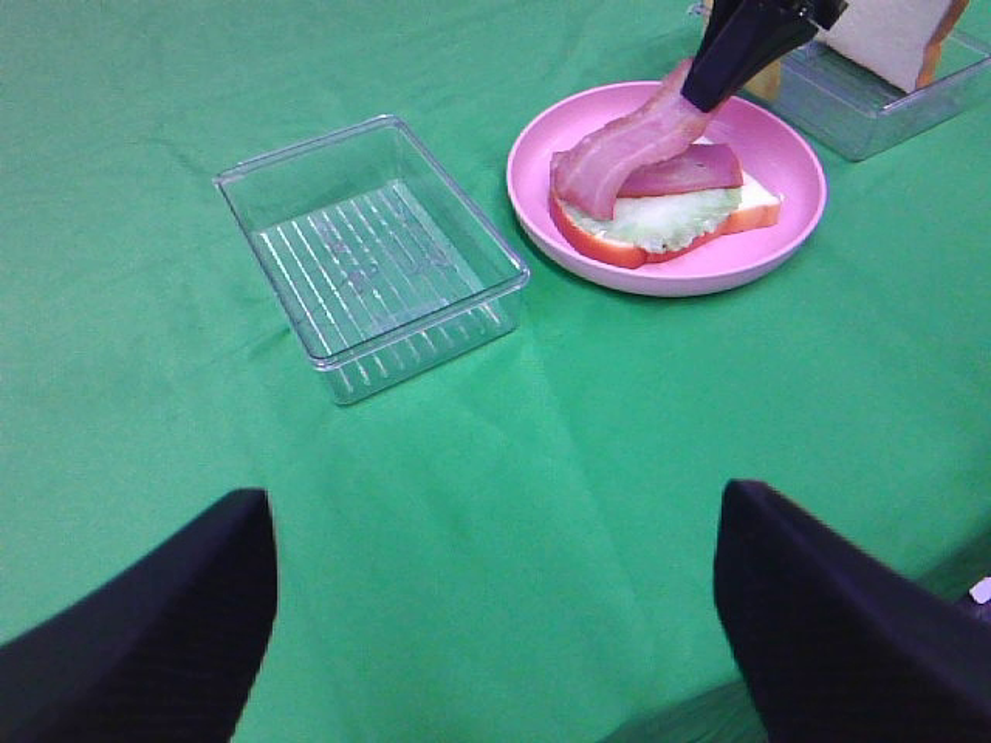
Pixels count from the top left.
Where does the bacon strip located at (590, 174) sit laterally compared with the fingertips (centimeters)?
Right 7.0 centimeters

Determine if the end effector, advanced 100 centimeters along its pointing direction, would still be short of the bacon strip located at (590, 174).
No

